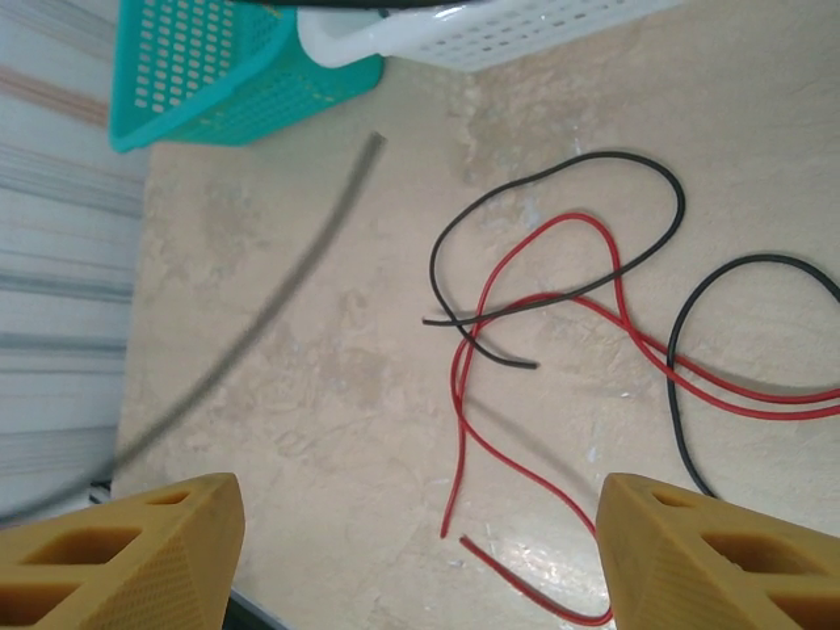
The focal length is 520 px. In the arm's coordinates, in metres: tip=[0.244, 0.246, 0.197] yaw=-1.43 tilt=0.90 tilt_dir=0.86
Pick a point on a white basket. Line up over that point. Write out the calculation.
White basket: at (343, 45)
Going straight down, the gripper lands at: (681, 437)
Error right in the picture ≈ -0.107 m
Error up in the picture ≈ 0.185 m
Picture right, in the arm's axes = (cos(yaw), sin(yaw)) = (cos(-1.43), sin(-1.43)) = (0.140, -0.990)
Picture up, in the arm's axes = (-sin(yaw), cos(yaw)) = (0.990, 0.140)
Move = error right · picture right + error up · picture up = -0.107 · (0.140, -0.990) + 0.185 · (0.990, 0.140) = (0.168, 0.132) m
Goal = tip + move = (0.244, 0.246) + (0.168, 0.132) = (0.412, 0.378) m
Distance to move = √(0.168² + 0.132²) = 0.214 m
Lined up before the move (within 0.02 m)? 0.214 ≥ 0.02, so no
